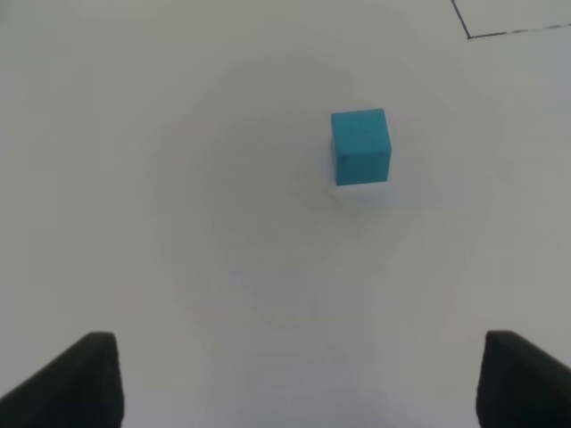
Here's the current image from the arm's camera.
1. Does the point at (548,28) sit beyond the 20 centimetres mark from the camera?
Yes.
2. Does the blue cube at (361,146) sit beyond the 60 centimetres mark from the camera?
No.
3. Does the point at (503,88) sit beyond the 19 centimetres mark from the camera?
Yes.
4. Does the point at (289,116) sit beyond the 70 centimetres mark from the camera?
No.
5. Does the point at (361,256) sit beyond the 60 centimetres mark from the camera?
No.
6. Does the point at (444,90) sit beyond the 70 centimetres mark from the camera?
No.
